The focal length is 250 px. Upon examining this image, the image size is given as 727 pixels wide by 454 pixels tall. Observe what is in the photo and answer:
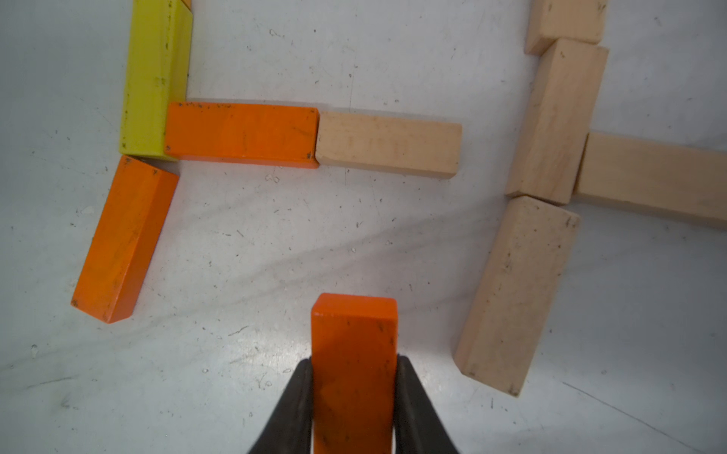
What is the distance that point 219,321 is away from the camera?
15.4 cm

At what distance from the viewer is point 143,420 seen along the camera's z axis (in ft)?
0.51

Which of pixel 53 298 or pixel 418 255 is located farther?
pixel 53 298

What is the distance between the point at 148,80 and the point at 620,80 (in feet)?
0.87

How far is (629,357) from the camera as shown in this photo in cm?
13.1

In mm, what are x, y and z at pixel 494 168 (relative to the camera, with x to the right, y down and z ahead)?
(79, -31, 142)

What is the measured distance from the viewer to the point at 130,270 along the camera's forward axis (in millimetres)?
149

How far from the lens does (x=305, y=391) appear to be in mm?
77

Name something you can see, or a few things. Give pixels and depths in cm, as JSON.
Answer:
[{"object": "wooden block", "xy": [519, 291], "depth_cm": 12.5}, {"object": "body block", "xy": [387, 143], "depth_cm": 13.6}]

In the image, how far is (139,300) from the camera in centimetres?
16.0

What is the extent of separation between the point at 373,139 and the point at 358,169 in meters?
0.02

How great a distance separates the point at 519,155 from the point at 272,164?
5.40 inches

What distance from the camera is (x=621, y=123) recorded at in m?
0.14

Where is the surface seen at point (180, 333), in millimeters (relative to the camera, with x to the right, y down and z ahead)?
(-107, 61, 156)

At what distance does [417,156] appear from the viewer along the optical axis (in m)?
0.13

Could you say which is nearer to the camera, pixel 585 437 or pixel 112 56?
pixel 585 437

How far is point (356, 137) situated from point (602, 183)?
12.4cm
